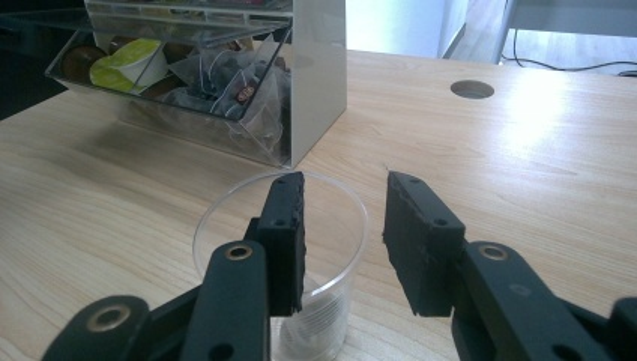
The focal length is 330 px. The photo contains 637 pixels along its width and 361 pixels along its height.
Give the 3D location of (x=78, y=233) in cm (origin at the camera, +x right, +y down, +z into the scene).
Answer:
(-19.6, 4.4, 26.6)

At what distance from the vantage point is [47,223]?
10.94 inches

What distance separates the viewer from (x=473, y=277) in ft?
0.219

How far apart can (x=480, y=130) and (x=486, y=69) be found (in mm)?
153

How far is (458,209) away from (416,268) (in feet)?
0.631

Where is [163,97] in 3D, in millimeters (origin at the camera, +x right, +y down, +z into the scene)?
(-149, -80, 313)

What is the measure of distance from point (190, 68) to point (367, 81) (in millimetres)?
226

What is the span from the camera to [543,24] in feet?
4.964

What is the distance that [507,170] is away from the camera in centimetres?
28.5

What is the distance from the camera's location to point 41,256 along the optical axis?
25.1 cm

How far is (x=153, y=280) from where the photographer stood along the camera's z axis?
22.7 cm

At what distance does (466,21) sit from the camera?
2413 mm

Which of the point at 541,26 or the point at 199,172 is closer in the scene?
the point at 199,172

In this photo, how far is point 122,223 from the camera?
0.271 meters

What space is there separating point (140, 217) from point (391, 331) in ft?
0.718

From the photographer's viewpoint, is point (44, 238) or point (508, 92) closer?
point (44, 238)

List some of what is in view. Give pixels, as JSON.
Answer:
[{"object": "clear plastic cup", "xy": [331, 226]}]

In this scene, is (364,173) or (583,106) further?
(583,106)
